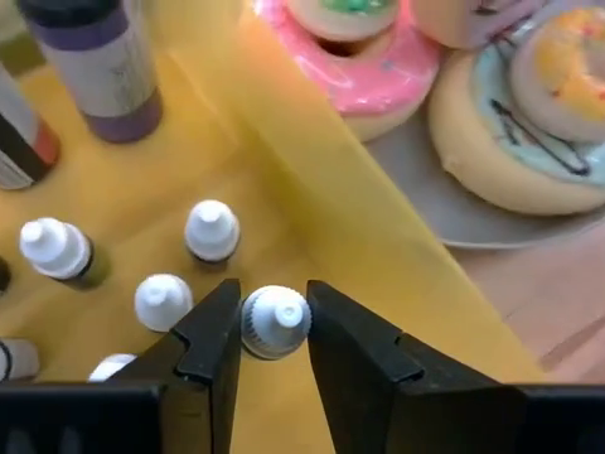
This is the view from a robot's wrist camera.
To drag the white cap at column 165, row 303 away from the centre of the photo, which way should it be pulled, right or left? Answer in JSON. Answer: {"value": "left"}
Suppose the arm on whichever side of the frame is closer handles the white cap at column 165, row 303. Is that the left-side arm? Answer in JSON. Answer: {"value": "yes"}
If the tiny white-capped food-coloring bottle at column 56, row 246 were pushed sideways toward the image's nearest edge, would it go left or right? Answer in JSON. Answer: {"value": "left"}
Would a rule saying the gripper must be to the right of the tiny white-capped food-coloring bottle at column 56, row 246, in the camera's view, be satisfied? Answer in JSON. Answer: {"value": "yes"}
